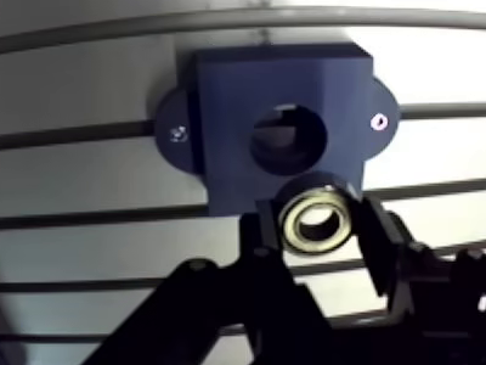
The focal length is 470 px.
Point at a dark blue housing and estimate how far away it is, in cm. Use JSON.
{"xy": [265, 102], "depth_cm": 19.4}
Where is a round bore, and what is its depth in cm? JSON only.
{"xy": [286, 139], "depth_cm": 22.7}
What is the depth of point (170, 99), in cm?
20.7
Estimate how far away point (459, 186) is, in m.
0.260
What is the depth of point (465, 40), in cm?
21.1
